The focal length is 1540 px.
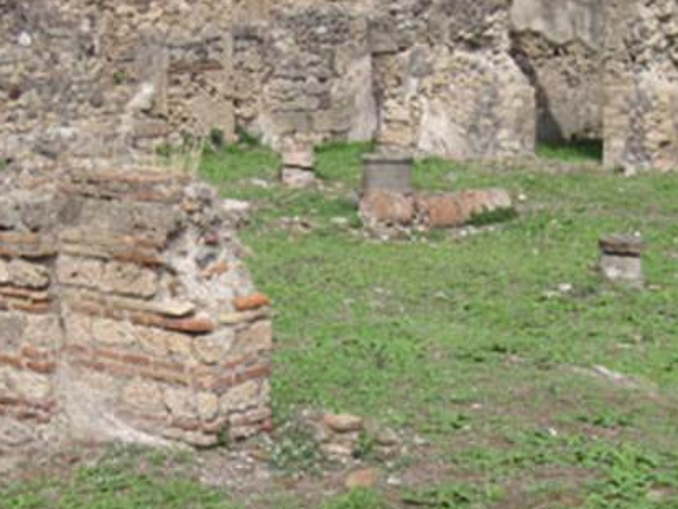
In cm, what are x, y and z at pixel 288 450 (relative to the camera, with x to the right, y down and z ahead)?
(-23, 89, 692)

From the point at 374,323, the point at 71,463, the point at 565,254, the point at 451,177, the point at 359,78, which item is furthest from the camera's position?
the point at 359,78

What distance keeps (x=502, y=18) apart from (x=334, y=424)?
15603 mm

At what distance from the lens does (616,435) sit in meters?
7.45

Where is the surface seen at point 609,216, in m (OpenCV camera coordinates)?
(2.76, -0.38, 15.73)

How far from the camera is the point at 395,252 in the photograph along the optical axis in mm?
13344

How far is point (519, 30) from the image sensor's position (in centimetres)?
2449

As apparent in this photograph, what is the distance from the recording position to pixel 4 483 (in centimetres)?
646

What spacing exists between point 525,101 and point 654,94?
6.47 ft

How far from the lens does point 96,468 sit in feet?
21.7

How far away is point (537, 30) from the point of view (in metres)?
24.5

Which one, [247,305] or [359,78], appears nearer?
[247,305]

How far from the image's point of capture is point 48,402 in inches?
279

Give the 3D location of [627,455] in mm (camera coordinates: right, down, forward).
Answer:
(1313, 913, 6950)

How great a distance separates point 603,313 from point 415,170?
338 inches

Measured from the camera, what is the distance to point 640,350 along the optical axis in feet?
31.7

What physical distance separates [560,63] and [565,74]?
0.67 ft

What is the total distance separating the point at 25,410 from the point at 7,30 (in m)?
15.6

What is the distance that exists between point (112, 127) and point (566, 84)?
26.9ft

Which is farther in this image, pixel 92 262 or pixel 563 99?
pixel 563 99

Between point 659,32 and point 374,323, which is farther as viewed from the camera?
point 659,32

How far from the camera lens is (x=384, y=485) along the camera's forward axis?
6581 mm

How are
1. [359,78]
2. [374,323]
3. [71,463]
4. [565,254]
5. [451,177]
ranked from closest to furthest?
1. [71,463]
2. [374,323]
3. [565,254]
4. [451,177]
5. [359,78]
